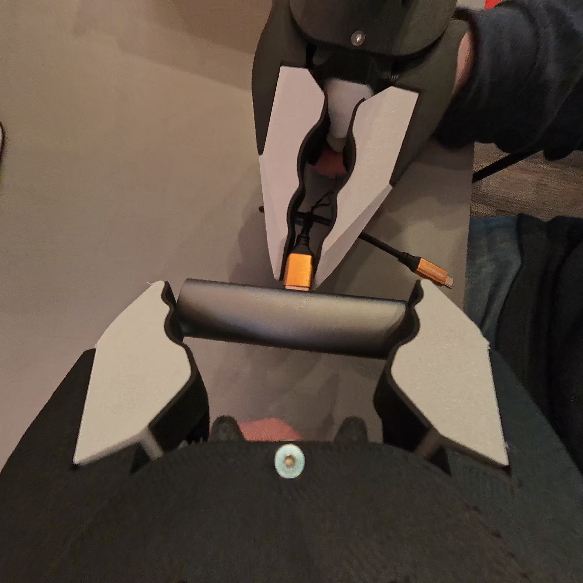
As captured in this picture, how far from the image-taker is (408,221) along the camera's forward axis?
0.24 meters

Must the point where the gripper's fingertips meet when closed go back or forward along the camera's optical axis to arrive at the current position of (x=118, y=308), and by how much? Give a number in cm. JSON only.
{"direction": "forward", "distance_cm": 5.4}

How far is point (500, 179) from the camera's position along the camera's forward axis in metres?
1.10

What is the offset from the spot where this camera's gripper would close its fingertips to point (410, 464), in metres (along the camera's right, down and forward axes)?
(0.023, 0.044, -0.094)

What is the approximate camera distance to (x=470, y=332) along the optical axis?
0.09m

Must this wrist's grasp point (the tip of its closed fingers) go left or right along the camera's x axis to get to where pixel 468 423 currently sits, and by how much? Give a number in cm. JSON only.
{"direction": "right", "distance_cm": 4.3}

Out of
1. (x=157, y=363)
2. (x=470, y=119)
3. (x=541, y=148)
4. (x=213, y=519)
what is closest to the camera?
(x=213, y=519)

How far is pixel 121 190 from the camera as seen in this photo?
20.3cm

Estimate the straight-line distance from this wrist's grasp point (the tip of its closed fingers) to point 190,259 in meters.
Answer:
0.11

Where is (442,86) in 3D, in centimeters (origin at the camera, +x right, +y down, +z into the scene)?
(6.8, -9.1, 10.9)

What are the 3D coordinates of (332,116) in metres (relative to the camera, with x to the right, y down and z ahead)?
(0.024, -0.101, 0.140)

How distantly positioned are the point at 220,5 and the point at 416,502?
1.189ft

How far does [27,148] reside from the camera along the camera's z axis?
194 millimetres

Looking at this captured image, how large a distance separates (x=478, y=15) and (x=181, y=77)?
230mm

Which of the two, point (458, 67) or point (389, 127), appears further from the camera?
point (458, 67)

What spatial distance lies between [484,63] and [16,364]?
40.6 centimetres

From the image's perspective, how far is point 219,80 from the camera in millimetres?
221

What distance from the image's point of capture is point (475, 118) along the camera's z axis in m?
0.21

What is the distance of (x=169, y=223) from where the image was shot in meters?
0.21

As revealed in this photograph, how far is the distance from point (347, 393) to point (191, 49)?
0.34 metres

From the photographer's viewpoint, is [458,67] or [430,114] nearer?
[430,114]

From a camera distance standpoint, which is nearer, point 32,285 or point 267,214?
point 267,214

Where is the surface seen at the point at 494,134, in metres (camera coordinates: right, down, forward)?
(0.187, -0.144, 0.225)

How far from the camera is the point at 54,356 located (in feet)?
0.61

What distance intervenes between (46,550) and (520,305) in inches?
13.97

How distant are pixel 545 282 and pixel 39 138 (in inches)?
19.01

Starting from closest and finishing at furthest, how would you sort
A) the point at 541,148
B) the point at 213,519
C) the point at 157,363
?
the point at 213,519 → the point at 157,363 → the point at 541,148
